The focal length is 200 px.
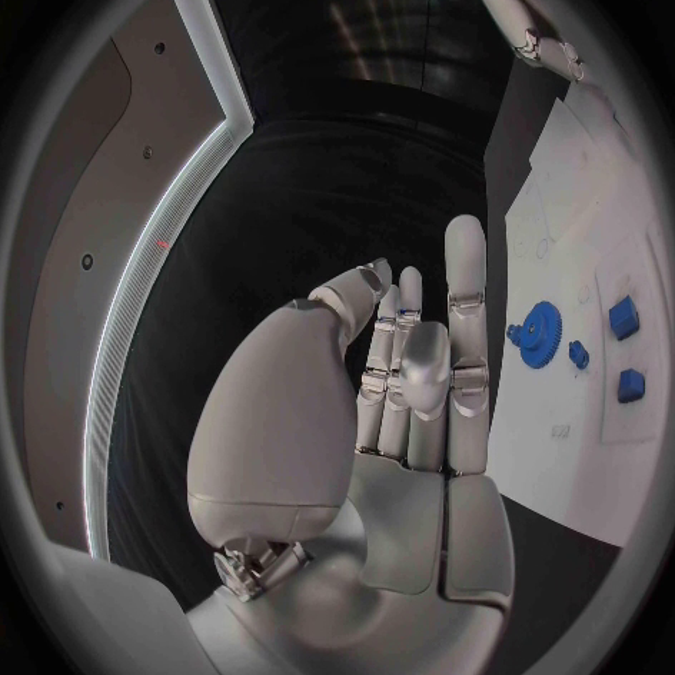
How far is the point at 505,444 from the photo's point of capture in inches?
6.51

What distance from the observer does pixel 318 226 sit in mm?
698

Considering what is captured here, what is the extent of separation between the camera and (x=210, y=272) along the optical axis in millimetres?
792

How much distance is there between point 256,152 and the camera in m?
1.043

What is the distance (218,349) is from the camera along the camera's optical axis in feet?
2.182

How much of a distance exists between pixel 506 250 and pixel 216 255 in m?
1.080

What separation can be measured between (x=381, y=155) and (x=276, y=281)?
2.200ft

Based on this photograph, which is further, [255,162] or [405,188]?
[255,162]

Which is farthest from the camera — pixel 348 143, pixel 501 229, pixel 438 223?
pixel 348 143

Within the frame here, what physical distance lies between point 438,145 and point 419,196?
369 mm

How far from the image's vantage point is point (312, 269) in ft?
2.137

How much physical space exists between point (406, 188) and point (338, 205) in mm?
283

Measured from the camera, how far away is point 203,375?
65.4cm

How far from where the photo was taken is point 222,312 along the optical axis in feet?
2.314

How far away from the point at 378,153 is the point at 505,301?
0.825 metres

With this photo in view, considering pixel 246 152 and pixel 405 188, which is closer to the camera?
pixel 405 188

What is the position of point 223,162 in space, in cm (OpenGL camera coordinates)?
(-91.1, 112.3, -115.0)

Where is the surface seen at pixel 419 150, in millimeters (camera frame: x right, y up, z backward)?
(384, 704, -700)

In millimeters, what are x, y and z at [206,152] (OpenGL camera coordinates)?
(-1012, 1146, -1029)

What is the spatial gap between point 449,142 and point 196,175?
1.658 metres

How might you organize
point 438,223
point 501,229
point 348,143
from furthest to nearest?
point 348,143
point 438,223
point 501,229

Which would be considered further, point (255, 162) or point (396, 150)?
point (255, 162)

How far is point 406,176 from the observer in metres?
0.671
